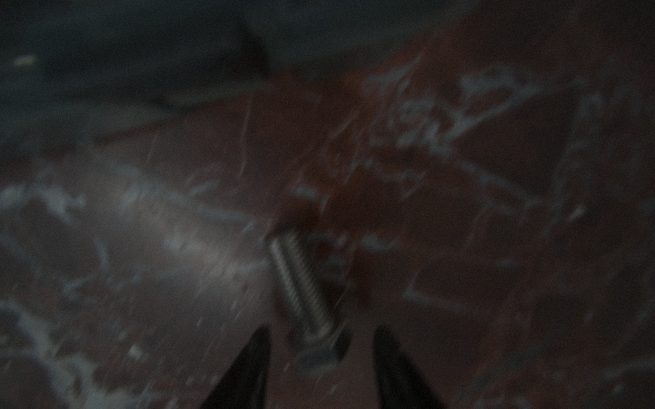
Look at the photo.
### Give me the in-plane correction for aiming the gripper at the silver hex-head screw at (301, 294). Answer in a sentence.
The gripper is lined up with the silver hex-head screw at (301, 294) once it moves 0.2 in to the left and 0.8 in up.

